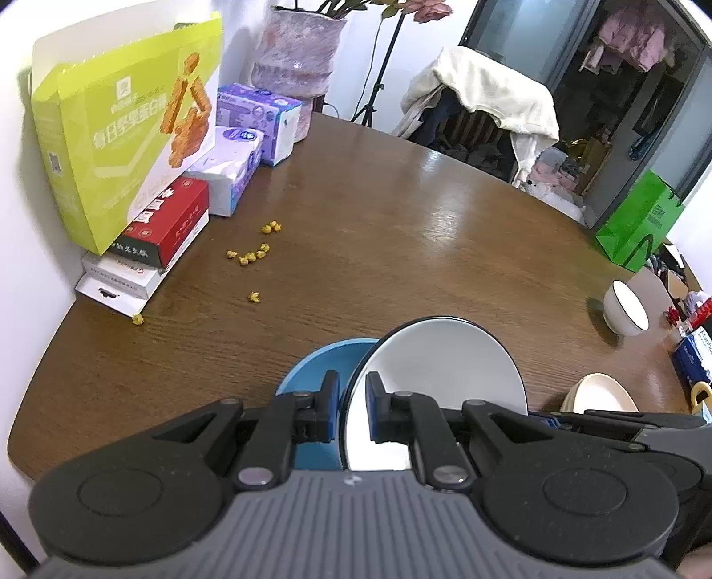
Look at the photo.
Could you work out the distance between the draped chair @ column 489, row 98 and the green bag @ column 636, row 222? A rough figure will do. Tell me briefly.
I get 88 centimeters.
Next, the distance between the red box @ column 174, row 222 and the cream plate @ column 600, row 393. A rough figure will do. Tell me briefly.
I'd say 57 centimeters.
What's the distance to the brown table @ column 400, row 249 from the camera position? A rough figure will do. Tell me briefly.
Approximately 46 centimeters.
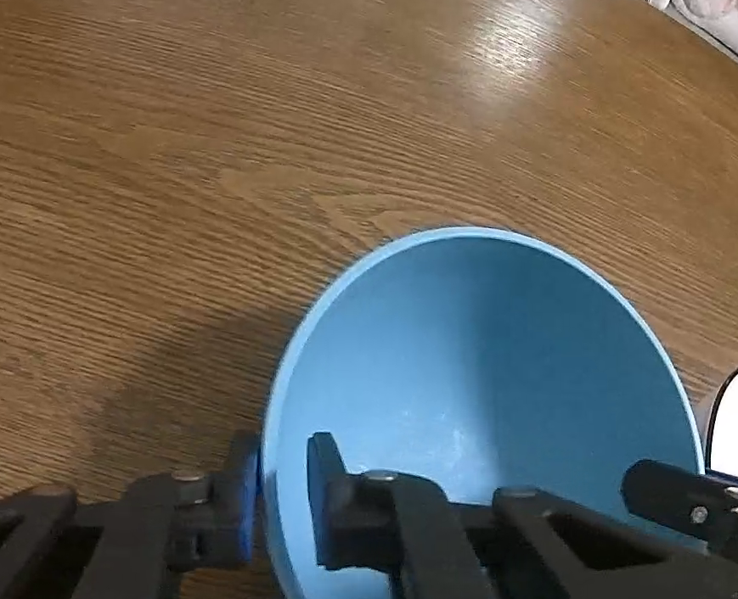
Could you work out the distance between point column 411, row 80 and the wooden table @ column 247, row 65? A rough figure will do. Tell me briefly.
I get 9 centimeters.
Next, the distance between point column 327, row 172 and point column 4, row 429. A rough figure will do. Tell me briefly.
I'd say 18 centimeters.
What's the distance to the wooden table @ column 247, row 65 from the camera position? A rough figure will do. Tell me briefly.
Approximately 30 centimeters.
